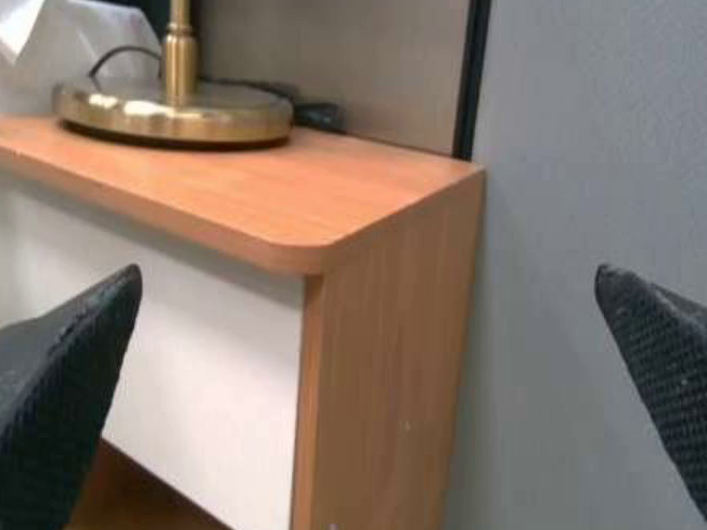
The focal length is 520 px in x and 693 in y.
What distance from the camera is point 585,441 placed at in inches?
19.43

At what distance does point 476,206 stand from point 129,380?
314mm

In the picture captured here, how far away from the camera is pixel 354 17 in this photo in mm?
533

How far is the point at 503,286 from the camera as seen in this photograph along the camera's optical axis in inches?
19.88

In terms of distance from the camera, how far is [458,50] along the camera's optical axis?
1.615ft

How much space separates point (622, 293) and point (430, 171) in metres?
0.343

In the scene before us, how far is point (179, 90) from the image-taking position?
0.464m

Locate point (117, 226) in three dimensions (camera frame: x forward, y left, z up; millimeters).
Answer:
(336, 156, 19)

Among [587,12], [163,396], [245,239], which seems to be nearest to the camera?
[245,239]

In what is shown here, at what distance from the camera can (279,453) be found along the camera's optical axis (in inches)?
11.98

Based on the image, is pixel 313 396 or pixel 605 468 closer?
pixel 313 396

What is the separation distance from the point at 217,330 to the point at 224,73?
1.232 ft

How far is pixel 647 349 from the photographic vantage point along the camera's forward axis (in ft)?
0.354

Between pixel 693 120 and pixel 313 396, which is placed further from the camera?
pixel 693 120

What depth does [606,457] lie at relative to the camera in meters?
0.488

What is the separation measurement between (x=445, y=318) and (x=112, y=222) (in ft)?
0.898

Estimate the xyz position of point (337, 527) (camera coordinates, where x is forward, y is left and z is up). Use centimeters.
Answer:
(33.6, 1.1, -12.6)

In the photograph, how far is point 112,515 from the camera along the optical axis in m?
0.596

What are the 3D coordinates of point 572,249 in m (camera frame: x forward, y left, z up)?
(0.472, -0.192, 0.010)

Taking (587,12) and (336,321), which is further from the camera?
(587,12)

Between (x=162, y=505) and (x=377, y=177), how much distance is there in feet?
1.397

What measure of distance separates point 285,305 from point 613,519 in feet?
1.252

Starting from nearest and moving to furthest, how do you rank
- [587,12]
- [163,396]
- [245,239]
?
[245,239]
[163,396]
[587,12]
